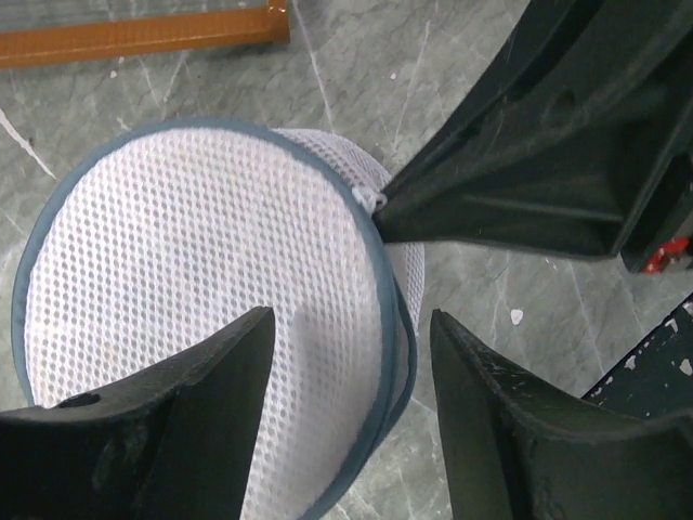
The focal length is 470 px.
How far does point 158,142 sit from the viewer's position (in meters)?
0.17

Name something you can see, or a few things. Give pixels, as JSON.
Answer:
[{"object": "white mesh drum-shaped laundry bag", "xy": [183, 282]}]

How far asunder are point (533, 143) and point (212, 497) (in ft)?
0.34

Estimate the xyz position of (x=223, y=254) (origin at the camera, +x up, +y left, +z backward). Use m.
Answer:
(0.002, 0.042, -0.165)

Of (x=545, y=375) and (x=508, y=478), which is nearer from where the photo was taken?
(x=508, y=478)

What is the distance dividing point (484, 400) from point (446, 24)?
30.4 cm

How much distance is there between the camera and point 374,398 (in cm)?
14.6

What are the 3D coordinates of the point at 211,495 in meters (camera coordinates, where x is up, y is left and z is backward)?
(-0.047, 0.027, -0.094)

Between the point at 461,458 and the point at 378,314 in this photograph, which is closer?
the point at 461,458

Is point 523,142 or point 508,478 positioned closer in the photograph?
point 508,478

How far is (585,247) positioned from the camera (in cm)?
14.4

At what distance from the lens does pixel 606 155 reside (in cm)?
12.2

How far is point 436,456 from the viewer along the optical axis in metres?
0.30

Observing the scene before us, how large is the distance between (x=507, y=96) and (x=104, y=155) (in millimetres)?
138

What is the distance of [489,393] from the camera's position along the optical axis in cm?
8.1

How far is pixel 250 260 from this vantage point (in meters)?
0.16

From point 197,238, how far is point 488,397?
12.0 centimetres

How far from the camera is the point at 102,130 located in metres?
0.30
